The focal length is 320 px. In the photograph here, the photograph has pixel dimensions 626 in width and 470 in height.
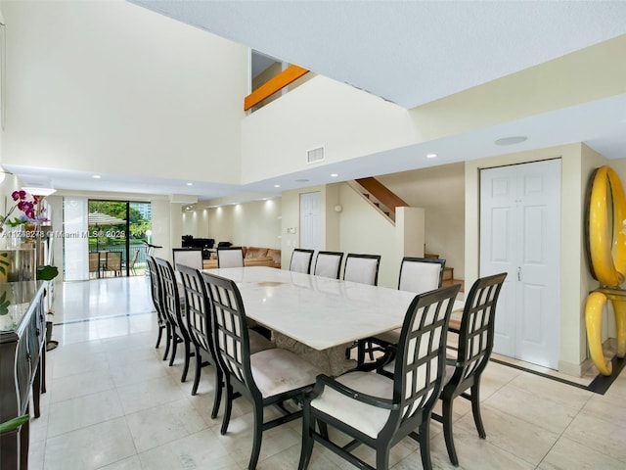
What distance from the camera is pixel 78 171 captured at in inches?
193

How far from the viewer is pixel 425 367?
1.54 meters

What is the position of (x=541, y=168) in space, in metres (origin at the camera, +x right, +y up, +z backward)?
(2.33, 0.67, -3.24)

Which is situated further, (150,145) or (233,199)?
(233,199)

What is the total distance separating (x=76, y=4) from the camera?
4785 mm

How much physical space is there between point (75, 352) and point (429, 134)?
14.3 feet

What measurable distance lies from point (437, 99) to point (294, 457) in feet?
9.57

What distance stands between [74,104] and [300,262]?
4122 mm

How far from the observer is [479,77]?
2.27m

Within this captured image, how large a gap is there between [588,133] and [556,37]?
144 cm

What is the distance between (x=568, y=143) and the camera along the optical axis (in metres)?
3.02

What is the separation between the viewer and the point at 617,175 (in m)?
3.47

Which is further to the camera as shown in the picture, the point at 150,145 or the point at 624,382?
the point at 150,145

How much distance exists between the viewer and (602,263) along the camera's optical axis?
2969 mm

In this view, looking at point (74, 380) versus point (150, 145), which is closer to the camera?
point (74, 380)

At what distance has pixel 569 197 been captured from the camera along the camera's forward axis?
3.05m

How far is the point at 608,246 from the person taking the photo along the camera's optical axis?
3.03 meters

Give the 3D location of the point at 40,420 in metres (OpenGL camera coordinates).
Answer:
(-1.93, -1.32, -2.26)

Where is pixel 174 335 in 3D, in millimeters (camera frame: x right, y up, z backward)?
(-1370, -992, -3146)

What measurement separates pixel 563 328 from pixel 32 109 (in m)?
7.06

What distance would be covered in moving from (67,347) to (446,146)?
474 cm

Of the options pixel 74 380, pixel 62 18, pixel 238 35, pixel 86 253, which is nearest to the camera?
pixel 238 35

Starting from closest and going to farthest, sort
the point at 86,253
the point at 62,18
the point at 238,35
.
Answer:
the point at 238,35, the point at 62,18, the point at 86,253
